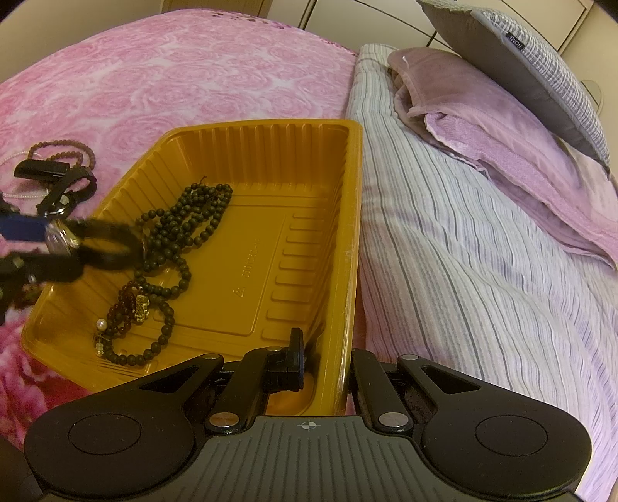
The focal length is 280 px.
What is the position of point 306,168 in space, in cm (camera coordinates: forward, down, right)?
(27.4, -9.8, -0.2)

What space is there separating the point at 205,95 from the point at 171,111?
0.09m

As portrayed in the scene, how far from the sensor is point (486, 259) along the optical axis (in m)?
0.22

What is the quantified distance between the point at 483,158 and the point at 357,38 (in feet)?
6.41

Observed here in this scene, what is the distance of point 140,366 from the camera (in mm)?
169

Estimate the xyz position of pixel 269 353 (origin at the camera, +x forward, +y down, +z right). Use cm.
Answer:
(9.2, 2.8, -1.3)

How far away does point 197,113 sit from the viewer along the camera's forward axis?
0.39 metres

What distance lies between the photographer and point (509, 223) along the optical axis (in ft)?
0.84

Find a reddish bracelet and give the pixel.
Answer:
[129,304]

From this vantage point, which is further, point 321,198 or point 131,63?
point 131,63

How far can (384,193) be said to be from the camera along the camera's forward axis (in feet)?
0.89

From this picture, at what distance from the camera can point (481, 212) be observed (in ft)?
0.83

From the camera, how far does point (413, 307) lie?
0.608ft

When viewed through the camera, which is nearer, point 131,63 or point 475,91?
point 475,91

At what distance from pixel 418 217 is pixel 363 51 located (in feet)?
2.96

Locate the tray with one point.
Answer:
(247,142)

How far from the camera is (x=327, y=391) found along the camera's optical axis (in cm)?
9.5

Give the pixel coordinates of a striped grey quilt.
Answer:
[482, 251]

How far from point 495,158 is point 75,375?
511 mm

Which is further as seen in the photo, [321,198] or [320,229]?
[321,198]
